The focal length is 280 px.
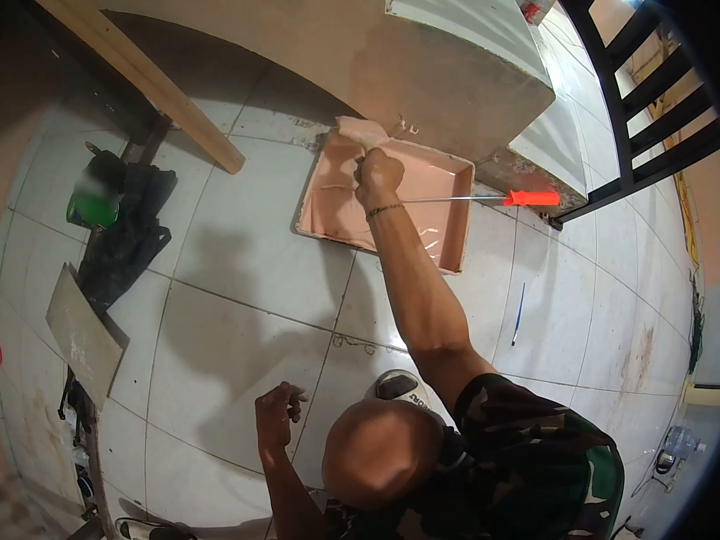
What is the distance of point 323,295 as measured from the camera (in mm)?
586

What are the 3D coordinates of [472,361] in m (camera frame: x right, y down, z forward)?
(0.121, 0.094, 0.264)

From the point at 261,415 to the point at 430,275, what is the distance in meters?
0.328

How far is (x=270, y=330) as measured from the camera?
1.836 feet

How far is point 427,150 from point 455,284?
0.315 m

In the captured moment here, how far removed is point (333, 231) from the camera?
1.880ft

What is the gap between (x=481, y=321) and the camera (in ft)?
2.041

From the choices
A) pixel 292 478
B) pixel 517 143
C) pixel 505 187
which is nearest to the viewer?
pixel 292 478

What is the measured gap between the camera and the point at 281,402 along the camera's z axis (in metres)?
0.377

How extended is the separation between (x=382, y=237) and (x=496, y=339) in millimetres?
465

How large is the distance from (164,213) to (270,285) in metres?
0.349

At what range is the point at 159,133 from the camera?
0.567 metres

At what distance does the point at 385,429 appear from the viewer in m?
0.219

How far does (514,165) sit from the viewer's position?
535 millimetres

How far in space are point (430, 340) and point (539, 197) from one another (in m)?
0.503

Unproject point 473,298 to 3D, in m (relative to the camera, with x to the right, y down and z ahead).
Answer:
(0.274, 0.065, 0.623)

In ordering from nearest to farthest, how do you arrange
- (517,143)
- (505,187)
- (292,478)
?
(292,478)
(517,143)
(505,187)

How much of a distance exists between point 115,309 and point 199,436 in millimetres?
408

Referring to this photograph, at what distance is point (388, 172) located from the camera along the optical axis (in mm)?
365

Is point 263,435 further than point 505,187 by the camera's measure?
No

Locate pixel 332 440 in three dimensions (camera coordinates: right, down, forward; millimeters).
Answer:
(-22, 166, 234)

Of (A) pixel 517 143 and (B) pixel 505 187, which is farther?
(B) pixel 505 187

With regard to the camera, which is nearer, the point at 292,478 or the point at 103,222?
the point at 292,478
